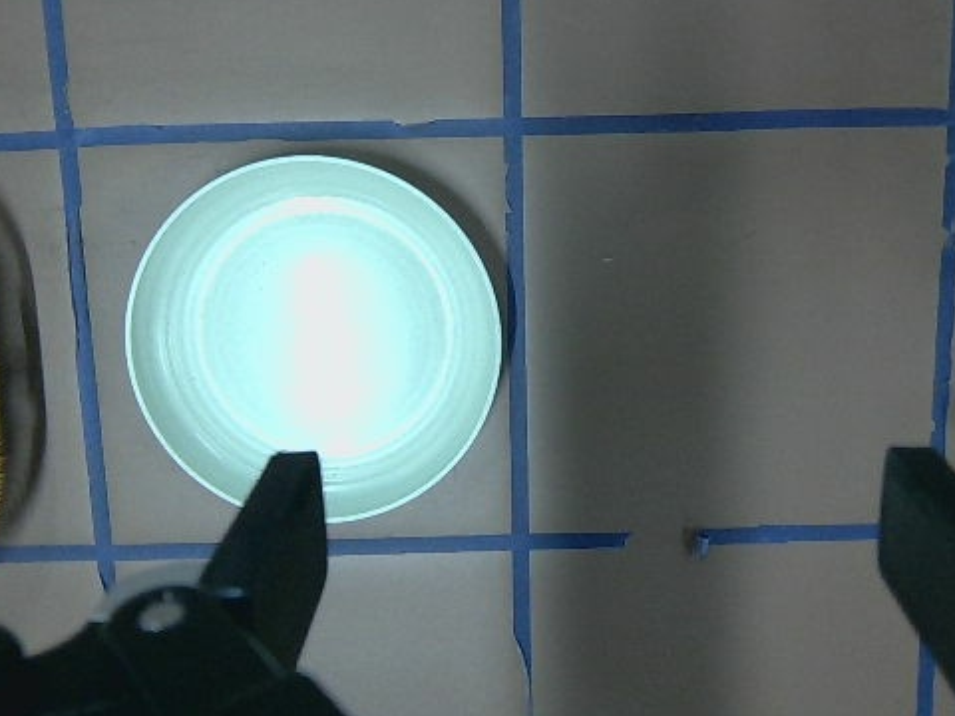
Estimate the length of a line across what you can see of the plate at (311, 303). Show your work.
Physical span ≈ 19.7 cm
Opposite edges: (130, 301), (498, 370)
Apparent span = sqrt((498 - 130)^2 + (370 - 301)^2) = 374 px
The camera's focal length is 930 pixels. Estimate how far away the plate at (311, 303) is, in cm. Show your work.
Distance = focal length * physical span / apparent span = 930 * 19.7 / 374 = 49.0 cm
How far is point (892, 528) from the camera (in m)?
0.14
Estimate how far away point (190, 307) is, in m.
0.50
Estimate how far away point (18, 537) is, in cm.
52.6
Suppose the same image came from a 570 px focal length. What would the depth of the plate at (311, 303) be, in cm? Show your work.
Distance = focal length * physical span / apparent span = 570 * 19.7 / 374 = 30.0 cm
